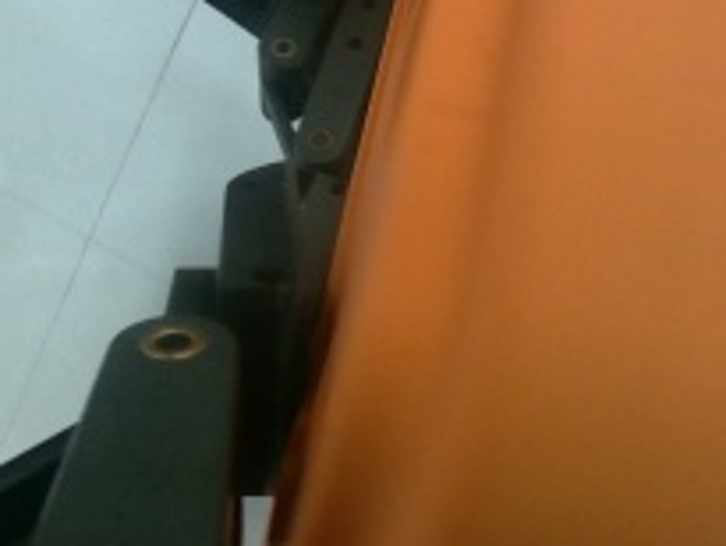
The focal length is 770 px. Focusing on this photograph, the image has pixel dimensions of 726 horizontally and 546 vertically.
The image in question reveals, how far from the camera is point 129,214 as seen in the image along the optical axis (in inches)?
12.93

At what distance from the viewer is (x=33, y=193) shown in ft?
0.975

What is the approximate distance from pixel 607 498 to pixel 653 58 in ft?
0.095

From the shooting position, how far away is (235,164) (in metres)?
0.407

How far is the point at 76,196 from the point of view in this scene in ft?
1.024

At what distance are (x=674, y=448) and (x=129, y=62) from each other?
39.8cm

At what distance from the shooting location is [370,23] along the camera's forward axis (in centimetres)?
15.4

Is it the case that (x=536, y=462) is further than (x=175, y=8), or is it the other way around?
(x=175, y=8)

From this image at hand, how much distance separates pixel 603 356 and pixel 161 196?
321mm

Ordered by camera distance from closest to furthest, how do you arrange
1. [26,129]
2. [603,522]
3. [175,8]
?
[603,522] < [26,129] < [175,8]

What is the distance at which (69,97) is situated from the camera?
348 millimetres

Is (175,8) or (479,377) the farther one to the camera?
(175,8)

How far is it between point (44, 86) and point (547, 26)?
33.4 centimetres

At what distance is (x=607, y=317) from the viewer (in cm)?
5.0

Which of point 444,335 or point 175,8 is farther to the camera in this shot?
point 175,8

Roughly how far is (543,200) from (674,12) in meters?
0.016

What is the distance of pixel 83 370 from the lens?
0.263m

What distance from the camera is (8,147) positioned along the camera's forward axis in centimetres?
30.3

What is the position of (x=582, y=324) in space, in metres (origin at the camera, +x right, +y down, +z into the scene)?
(0.014, 0.003, 0.050)

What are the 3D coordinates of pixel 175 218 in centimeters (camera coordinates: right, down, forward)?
(-8.7, -2.5, 34.8)

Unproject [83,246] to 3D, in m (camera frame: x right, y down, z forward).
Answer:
(-0.112, -0.011, 0.299)

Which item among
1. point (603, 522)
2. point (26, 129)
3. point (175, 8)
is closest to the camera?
point (603, 522)

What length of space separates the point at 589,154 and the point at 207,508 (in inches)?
1.46
